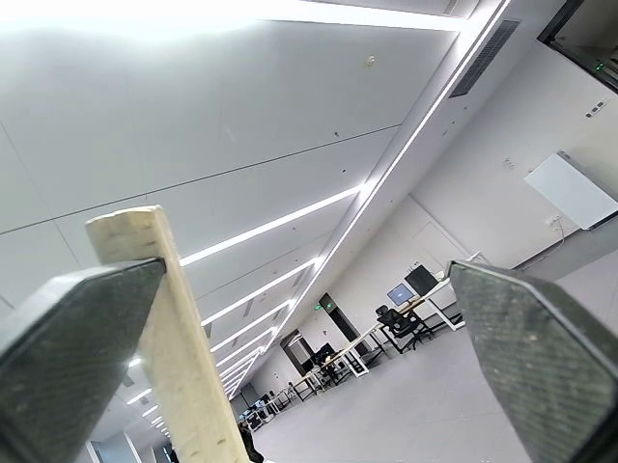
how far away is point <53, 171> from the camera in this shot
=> 152.5cm
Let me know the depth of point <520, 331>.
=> 6.2cm
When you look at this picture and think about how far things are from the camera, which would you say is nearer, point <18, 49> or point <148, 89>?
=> point <18, 49>
